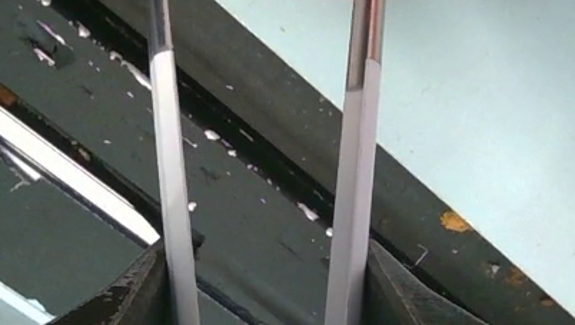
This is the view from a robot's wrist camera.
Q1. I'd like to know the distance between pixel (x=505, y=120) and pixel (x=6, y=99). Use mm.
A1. Approximately 202 millimeters.

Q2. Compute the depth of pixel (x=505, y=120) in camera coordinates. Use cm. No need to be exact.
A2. 25 centimeters, roughly.

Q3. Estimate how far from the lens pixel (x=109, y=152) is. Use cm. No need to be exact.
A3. Somewhere near 25 centimeters.

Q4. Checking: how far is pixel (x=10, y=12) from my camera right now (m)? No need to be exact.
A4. Maybe 0.23 meters.

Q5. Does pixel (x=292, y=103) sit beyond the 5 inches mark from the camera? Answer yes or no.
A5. yes

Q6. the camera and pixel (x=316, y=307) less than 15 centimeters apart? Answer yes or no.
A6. no

